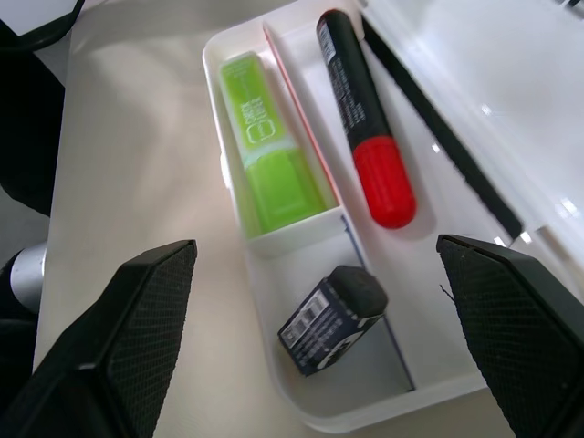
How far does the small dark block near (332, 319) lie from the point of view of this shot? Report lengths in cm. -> 9.4 centimetres
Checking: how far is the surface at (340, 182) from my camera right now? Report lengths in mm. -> 140 millimetres
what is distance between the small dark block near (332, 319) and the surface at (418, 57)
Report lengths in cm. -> 10.9 centimetres
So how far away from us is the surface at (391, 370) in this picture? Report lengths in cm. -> 10.5 centimetres
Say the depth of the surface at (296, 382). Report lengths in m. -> 0.108 metres
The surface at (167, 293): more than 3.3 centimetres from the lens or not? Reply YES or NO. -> YES
